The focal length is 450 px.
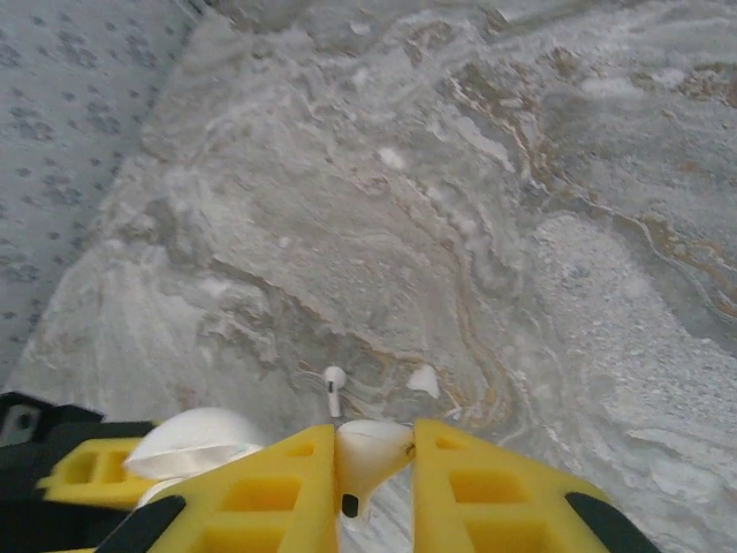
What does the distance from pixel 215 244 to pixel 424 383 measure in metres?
0.26

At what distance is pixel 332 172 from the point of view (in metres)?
0.39

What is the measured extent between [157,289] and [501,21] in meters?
0.40

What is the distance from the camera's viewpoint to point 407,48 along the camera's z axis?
399mm

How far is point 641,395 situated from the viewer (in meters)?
0.22

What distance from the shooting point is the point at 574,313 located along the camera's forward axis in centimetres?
24.6

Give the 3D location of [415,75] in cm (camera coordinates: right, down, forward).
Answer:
(3.8, -17.1, 38.1)

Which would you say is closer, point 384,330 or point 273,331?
point 384,330

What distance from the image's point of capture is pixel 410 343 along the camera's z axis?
0.29 metres

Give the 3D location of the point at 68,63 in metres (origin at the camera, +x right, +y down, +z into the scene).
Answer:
(-0.395, -0.279, 0.583)

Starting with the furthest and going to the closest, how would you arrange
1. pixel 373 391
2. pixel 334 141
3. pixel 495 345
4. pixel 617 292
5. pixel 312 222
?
1. pixel 334 141
2. pixel 312 222
3. pixel 373 391
4. pixel 495 345
5. pixel 617 292

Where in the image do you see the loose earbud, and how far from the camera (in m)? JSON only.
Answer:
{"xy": [335, 386], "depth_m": 0.291}

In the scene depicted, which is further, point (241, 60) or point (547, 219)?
point (241, 60)

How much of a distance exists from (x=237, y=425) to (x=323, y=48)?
0.43 meters

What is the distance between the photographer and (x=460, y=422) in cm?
25.5

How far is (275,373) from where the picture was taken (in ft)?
1.10

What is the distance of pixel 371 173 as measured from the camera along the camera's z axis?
1.192ft

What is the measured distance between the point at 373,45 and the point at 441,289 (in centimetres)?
26.8
